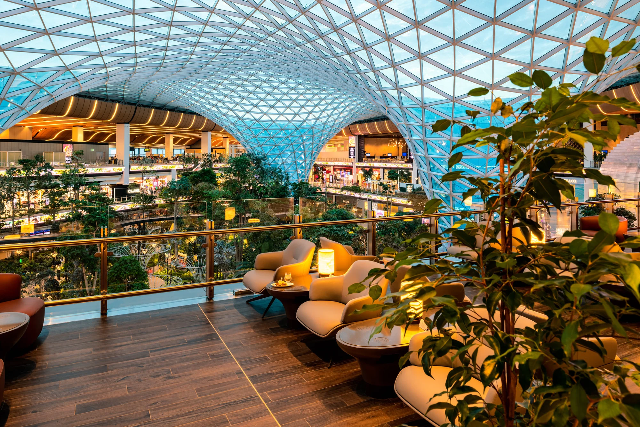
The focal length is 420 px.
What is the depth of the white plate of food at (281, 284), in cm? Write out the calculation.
Endpoints: (271, 284), (294, 284)
Physical span ≈ 34.7 cm
Apparent span = 294 - 271 = 23 px
Depth = focal length · physical span / apparent span = 420 · 34.7 / 23 = 633.7 cm
